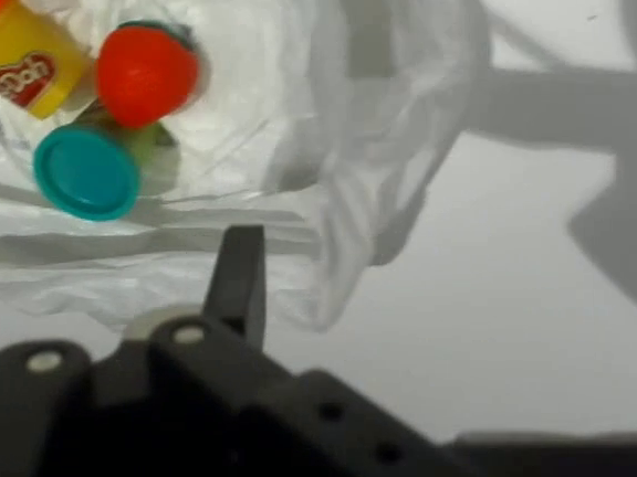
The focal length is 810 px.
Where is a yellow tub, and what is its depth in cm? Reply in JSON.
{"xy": [35, 42], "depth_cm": 37.1}
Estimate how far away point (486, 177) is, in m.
0.409
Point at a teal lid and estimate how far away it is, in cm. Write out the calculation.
Position in the image: (85, 172)
Opposite edges: (33, 172), (139, 172)
Span in pixels = 139 - 33 = 106 px
True span ≈ 5.2 cm
Distance from the camera = focal length · true span / span in pixels = 810 · 5.2 / 106 = 39.7 cm
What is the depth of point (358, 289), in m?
0.456
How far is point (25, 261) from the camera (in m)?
0.392
